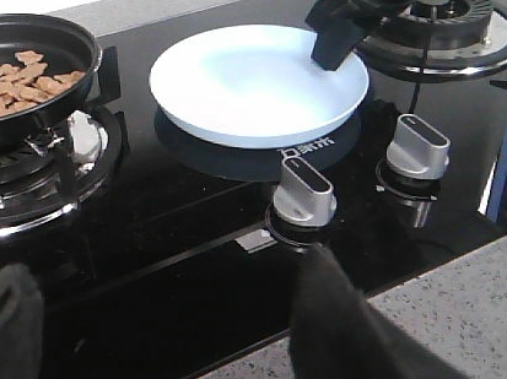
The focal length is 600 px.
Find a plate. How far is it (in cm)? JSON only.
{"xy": [239, 86], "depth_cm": 53.9}
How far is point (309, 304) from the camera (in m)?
0.110
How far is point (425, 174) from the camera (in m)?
0.417
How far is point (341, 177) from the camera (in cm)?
44.1
